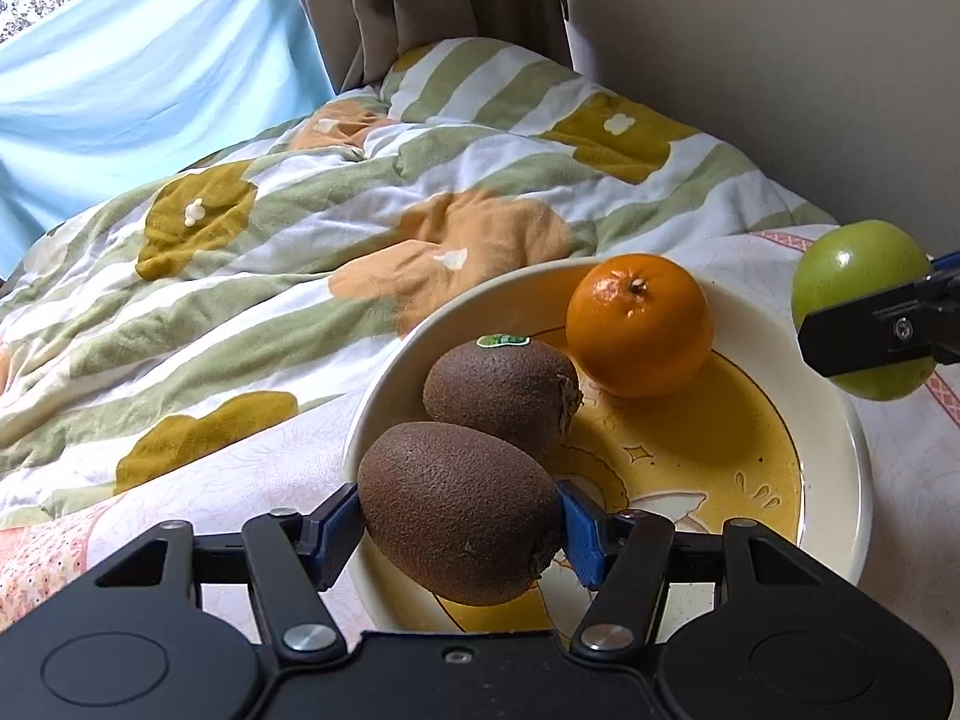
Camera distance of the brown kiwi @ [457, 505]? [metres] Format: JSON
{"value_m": 0.120}
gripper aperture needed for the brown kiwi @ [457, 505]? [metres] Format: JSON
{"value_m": 0.058}
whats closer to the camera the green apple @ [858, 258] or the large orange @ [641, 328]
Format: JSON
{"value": "green apple"}
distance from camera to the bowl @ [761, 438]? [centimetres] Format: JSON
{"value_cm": 17.7}
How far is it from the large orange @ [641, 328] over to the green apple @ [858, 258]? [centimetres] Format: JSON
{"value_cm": 8.5}
